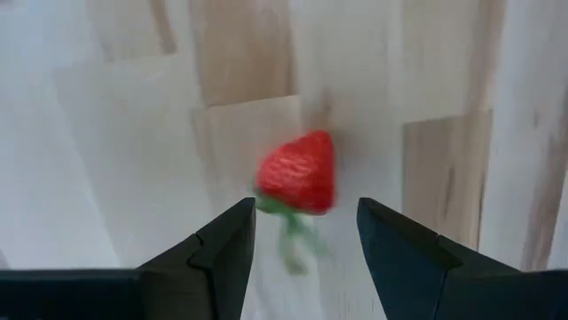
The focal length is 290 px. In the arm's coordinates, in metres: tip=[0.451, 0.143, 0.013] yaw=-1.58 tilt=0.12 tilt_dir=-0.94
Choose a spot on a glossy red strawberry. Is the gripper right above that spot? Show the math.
Glossy red strawberry: pixel (299, 173)
Going straight down, the gripper lands at: (312, 211)
Offset right in the picture ≈ -0.005 m
Offset up in the picture ≈ 0.015 m
Picture right, in the arm's axes = (cos(yaw), sin(yaw)) = (cos(-1.58), sin(-1.58)) = (-0.009, -1.000)
Picture up, in the arm's axes = (-sin(yaw), cos(yaw)) = (1.000, -0.009)
Move = offset right · picture right + offset up · picture up = -0.005 · (-0.009, -1.000) + 0.015 · (1.000, -0.009) = (0.015, 0.005) m
New position = tip + move = (0.451, 0.143) + (0.015, 0.005) = (0.466, 0.148) m
Length of the move = √(0.015² + 0.005²) = 0.016 m
Lined up (within 0.02 m)? 0.016 < 0.02, so yes
